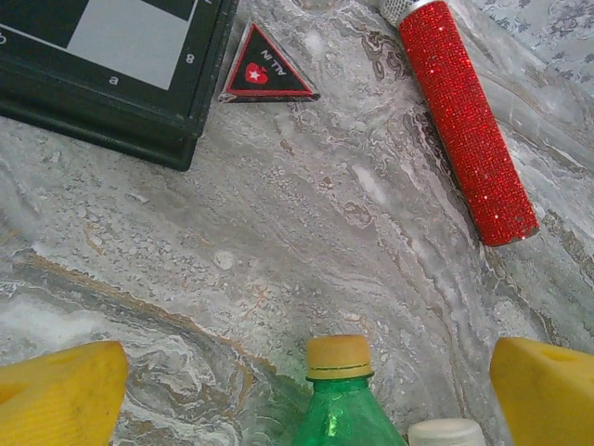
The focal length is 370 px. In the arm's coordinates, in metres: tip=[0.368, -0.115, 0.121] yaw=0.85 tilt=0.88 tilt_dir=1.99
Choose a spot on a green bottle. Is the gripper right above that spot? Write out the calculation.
Green bottle: at (345, 415)
Going straight down, the gripper lands at: (212, 353)
Gap right in the image ≈ 0.049 m
Gap up in the image ≈ -0.025 m
Image right, in the arm's axes = (cos(yaw), sin(yaw)) = (cos(0.85), sin(0.85)) = (0.660, 0.751)
Image up, in the arm's axes = (-sin(yaw), cos(yaw)) = (-0.751, 0.660)
Move = gap right × image right + gap up × image up = 0.049 × (0.660, 0.751) + (-0.025) × (-0.751, 0.660) = (0.051, 0.020) m
Goal = tip + move = (0.368, -0.115) + (0.051, 0.020) = (0.419, -0.095) m
Length of the move = √(0.051² + 0.020²) = 0.055 m
Lined up (within 0.02 m)? 0.055 ≥ 0.02, so no
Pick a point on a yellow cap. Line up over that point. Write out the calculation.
Yellow cap: at (339, 357)
Going straight down, the gripper lands at: (212, 353)
Gap right in the image ≈ 0.046 m
Gap up in the image ≈ -0.001 m
Image right, in the arm's axes = (cos(yaw), sin(yaw)) = (cos(0.85), sin(0.85)) = (0.660, 0.751)
Image up, in the arm's axes = (-sin(yaw), cos(yaw)) = (-0.751, 0.660)
Move = gap right × image right + gap up × image up = 0.046 × (0.660, 0.751) + (-0.001) × (-0.751, 0.660) = (0.031, 0.034) m
Goal = tip + move = (0.368, -0.115) + (0.031, 0.034) = (0.399, -0.081) m
Length of the move = √(0.031² + 0.034²) = 0.046 m
Lined up before the move (within 0.02 m)? 0.046 ≥ 0.02, so no
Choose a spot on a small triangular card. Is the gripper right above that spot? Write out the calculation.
Small triangular card: at (264, 74)
Going straight down, the gripper lands at: (212, 353)
Gap right in the image ≈ 0.015 m
Gap up in the image ≈ 0.165 m
Image right, in the arm's axes = (cos(yaw), sin(yaw)) = (cos(0.85), sin(0.85)) = (0.660, 0.751)
Image up, in the arm's axes = (-sin(yaw), cos(yaw)) = (-0.751, 0.660)
Move = gap right × image right + gap up × image up = 0.015 × (0.660, 0.751) + 0.165 × (-0.751, 0.660) = (-0.114, 0.120) m
Goal = tip + move = (0.368, -0.115) + (-0.114, 0.120) = (0.254, 0.005) m
Length of the move = √((-0.114)² + 0.120²) = 0.166 m
Lined up (within 0.02 m)? 0.166 ≥ 0.02, so no
